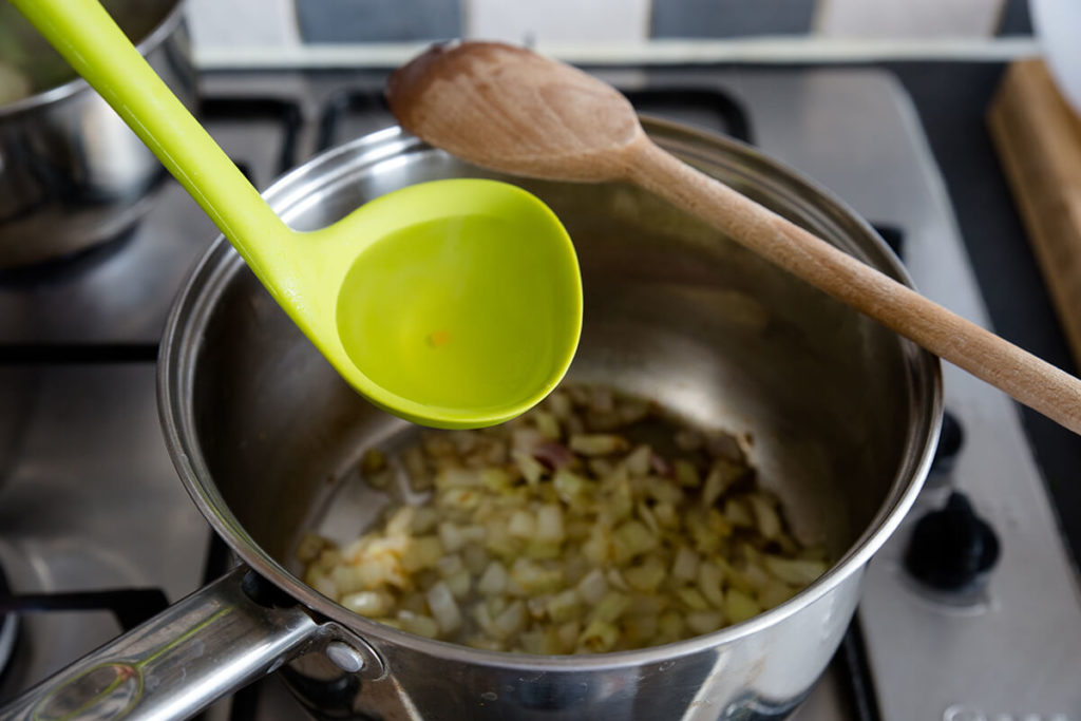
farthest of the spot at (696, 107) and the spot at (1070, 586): the spot at (696, 107)
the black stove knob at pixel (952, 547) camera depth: 0.47 m
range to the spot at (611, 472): 0.54 m
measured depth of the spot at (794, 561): 0.51 m
